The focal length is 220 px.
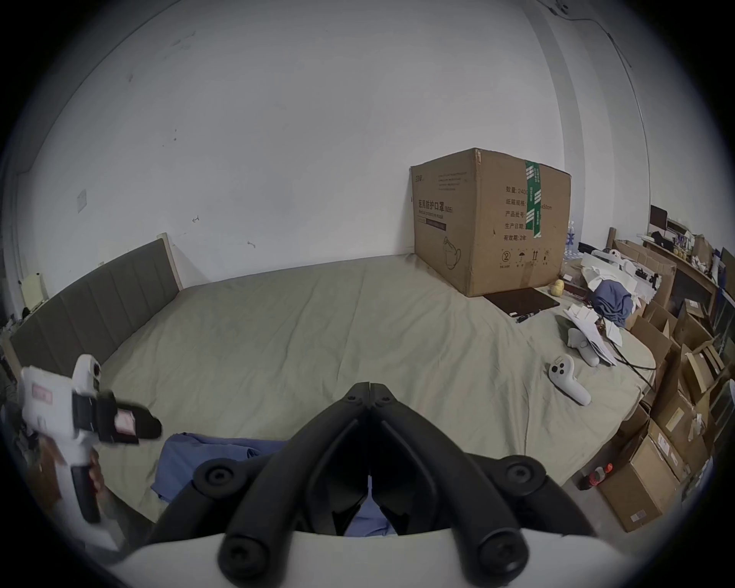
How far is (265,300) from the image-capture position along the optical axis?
0.802m

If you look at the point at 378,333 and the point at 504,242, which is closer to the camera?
the point at 378,333

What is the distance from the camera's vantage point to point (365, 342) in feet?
1.752

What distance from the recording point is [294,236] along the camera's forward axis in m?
1.122

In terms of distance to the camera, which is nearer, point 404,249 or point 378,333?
point 378,333

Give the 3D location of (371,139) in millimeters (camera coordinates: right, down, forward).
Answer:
(26, -815, 963)

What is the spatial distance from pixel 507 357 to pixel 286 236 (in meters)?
1.132

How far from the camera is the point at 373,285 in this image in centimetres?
84.5

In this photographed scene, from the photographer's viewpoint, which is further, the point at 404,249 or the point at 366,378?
the point at 404,249

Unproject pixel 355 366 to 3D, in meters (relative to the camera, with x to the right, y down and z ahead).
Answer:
(-0.026, 0.156, 0.459)

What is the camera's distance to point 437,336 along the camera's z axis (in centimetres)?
52.7

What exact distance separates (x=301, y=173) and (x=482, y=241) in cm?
92.3

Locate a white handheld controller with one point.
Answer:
(567, 377)

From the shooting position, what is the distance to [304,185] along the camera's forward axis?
1.021 m

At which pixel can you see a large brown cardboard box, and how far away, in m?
(489, 222), 0.604 m

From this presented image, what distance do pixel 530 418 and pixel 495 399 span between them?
8.1cm

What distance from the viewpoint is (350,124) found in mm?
909

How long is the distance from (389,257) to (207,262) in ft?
3.596

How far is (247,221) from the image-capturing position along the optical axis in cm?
104.0
